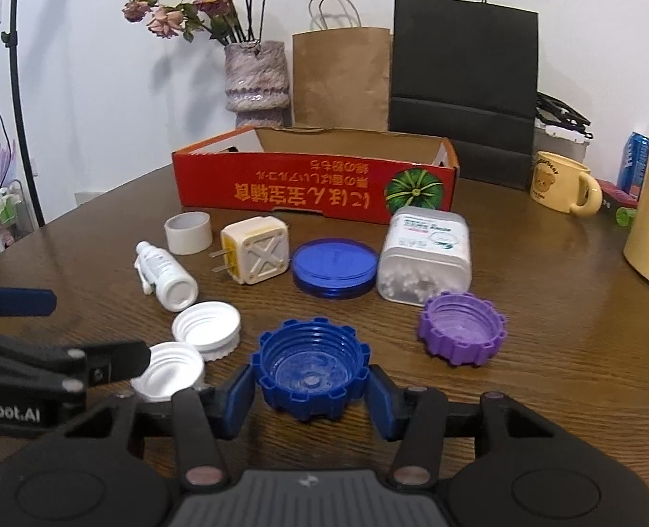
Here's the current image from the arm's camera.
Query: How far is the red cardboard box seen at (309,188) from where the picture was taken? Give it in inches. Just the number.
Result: 14.6
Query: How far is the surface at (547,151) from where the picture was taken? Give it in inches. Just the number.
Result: 19.9
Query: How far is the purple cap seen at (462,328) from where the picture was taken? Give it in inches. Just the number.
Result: 7.9
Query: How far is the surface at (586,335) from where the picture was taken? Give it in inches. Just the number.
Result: 8.3
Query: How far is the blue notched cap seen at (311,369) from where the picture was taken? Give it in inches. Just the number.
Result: 5.8
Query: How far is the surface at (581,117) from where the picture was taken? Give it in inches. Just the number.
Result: 19.1
